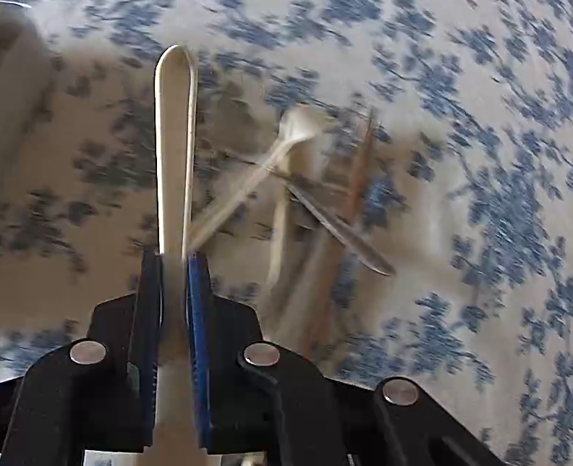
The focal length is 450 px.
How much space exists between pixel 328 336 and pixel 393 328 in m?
0.04

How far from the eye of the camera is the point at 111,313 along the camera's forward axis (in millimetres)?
93

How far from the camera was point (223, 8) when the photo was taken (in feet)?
1.01

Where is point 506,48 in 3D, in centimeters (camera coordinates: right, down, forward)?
(19.9, -14.3, 32.7)

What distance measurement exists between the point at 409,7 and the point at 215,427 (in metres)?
0.36

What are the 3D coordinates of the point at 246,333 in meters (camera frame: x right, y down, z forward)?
(-0.008, 0.022, 0.096)

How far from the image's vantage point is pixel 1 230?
0.22 m

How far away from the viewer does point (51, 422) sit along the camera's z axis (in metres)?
0.06

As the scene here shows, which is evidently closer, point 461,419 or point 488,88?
point 461,419

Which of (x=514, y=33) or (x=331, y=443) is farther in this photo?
(x=514, y=33)

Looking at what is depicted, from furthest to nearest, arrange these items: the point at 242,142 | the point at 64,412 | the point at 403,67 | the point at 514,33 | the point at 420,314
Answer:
the point at 514,33
the point at 403,67
the point at 242,142
the point at 420,314
the point at 64,412

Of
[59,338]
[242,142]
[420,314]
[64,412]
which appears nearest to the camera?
[64,412]

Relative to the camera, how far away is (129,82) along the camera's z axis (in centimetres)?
27.1

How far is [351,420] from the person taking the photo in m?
0.08

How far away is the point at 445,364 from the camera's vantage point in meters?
0.22

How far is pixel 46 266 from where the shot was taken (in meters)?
0.22

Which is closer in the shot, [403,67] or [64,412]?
[64,412]

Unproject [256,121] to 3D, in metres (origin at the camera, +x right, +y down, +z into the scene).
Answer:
(-0.018, -0.068, 0.268)

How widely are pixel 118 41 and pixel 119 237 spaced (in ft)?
0.51

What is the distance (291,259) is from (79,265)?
11.3cm

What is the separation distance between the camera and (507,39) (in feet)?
1.09

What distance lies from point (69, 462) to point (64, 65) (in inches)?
11.54
